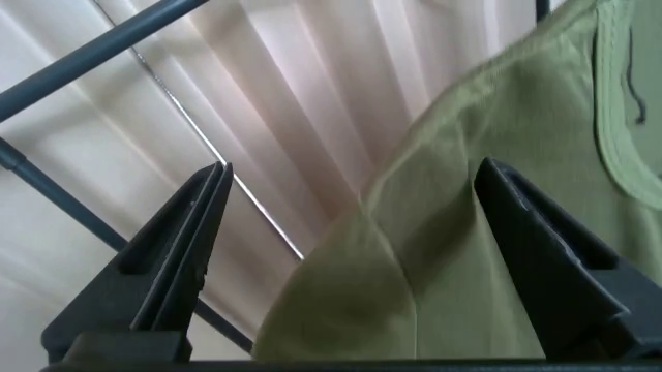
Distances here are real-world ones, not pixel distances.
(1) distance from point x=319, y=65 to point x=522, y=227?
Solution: 0.591 metres.
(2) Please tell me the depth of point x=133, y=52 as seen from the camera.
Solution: 0.512 metres.
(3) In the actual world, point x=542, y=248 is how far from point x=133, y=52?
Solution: 0.584 metres.
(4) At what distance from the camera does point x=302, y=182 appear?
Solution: 0.800 metres.
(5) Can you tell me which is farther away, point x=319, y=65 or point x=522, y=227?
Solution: Point x=319, y=65.
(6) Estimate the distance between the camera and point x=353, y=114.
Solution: 0.735 metres.
